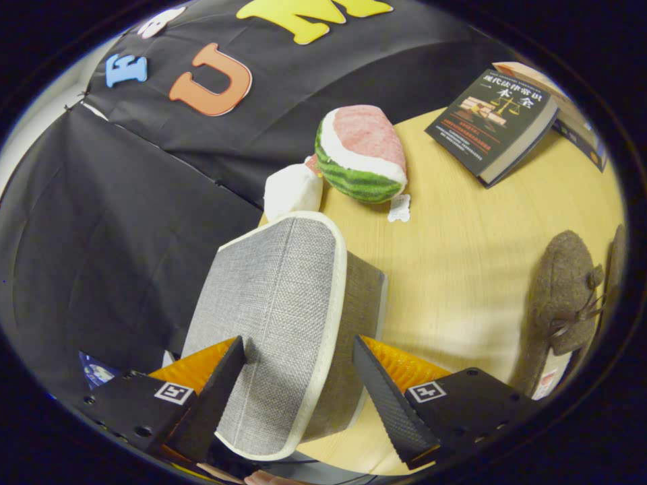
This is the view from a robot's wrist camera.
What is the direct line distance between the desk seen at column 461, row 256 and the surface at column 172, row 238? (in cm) approx. 100.1 centimetres
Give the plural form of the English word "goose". Geese
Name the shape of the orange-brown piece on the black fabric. The letter U
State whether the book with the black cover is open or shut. Shut
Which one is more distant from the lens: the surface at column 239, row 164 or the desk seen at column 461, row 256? the surface at column 239, row 164
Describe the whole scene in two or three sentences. A wide-angle view shows a gripper with two black and orange jaws around a grey fabric object with pale edging on a light wooden table. Around it are a watermelon-patterned plush item, some books and brown footwear with laces. Black fabric hangs behind the table, with colourful letters on it.
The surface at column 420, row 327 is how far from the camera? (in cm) approx. 22.1 centimetres
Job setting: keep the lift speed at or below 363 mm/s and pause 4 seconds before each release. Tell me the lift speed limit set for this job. The lift speed limit is 363 mm/s.
